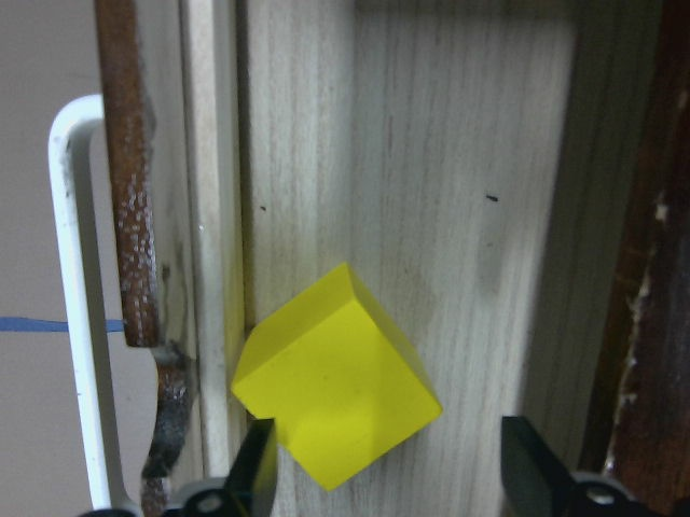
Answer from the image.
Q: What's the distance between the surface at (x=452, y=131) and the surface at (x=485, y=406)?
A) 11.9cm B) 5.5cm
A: A) 11.9cm
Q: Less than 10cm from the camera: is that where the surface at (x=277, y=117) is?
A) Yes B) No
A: B) No
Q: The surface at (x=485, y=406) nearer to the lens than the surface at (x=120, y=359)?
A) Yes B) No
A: A) Yes
